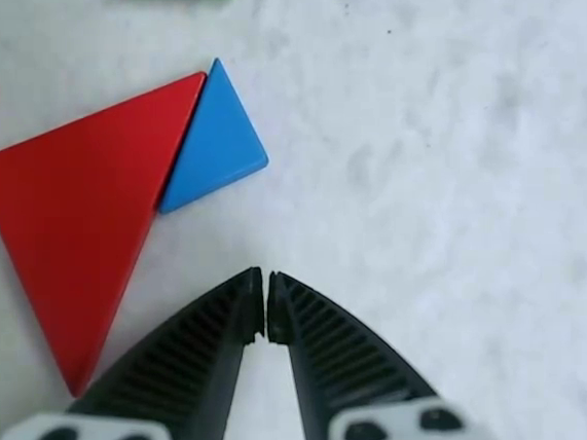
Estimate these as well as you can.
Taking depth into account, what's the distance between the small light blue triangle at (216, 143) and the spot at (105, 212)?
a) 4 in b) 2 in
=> b
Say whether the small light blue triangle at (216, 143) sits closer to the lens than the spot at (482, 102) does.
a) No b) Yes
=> b
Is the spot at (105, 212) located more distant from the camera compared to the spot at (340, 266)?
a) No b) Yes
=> a
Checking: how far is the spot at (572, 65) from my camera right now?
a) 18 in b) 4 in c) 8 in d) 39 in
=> c
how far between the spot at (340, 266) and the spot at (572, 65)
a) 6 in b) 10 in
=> a
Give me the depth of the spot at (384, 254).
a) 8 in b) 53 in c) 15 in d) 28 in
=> a
